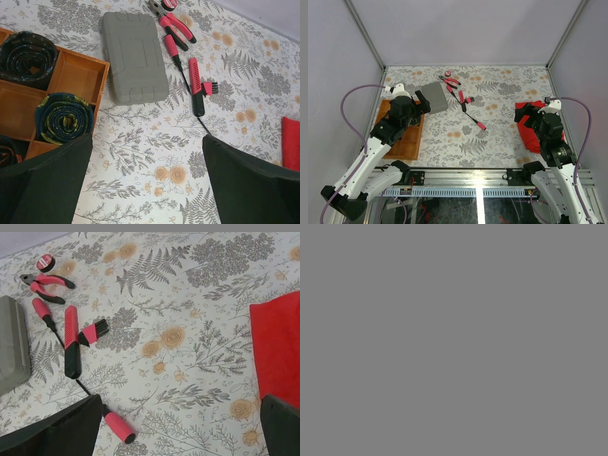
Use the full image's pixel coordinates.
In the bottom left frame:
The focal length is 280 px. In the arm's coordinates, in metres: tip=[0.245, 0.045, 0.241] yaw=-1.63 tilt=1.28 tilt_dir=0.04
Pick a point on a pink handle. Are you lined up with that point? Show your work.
Pink handle: pixel (119, 427)
Spot straight below the gripper: (242, 446)
Offset right in the picture ~ -0.168 m
Offset up in the picture ~ 0.029 m
Picture right, in the arm's axes = (cos(yaw), sin(yaw)) = (cos(-1.63), sin(-1.63)) = (-0.059, -0.998)
Picture up, in the arm's axes = (-sin(yaw), cos(yaw)) = (0.998, -0.059)
Move = offset right * picture right + offset up * picture up = -0.168 * (-0.059, -0.998) + 0.029 * (0.998, -0.059) = (0.039, 0.166) m
Target = tip + move = (0.245, 0.045) + (0.039, 0.166) = (0.284, 0.211) m
Length of the move = sqrt(0.039**2 + 0.166**2) = 0.171 m
Lined up (within 0.02 m)? 0.171 >= 0.02, so no
